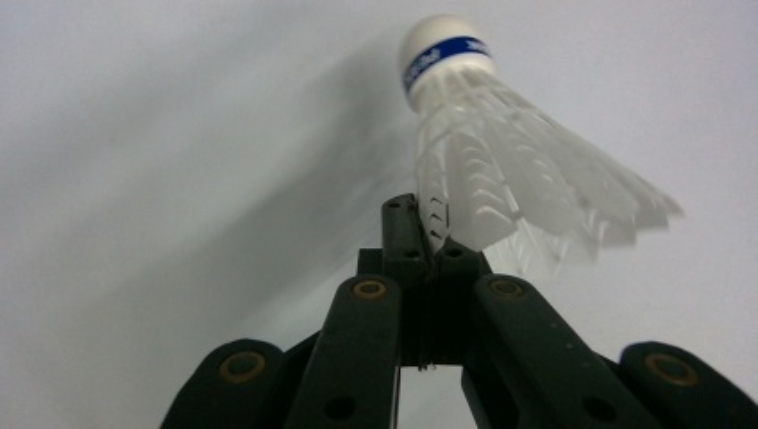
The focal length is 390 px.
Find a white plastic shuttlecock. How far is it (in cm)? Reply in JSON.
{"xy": [528, 195], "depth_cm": 8.8}
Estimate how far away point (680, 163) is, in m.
0.17
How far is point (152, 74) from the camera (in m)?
0.14
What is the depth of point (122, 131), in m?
0.14
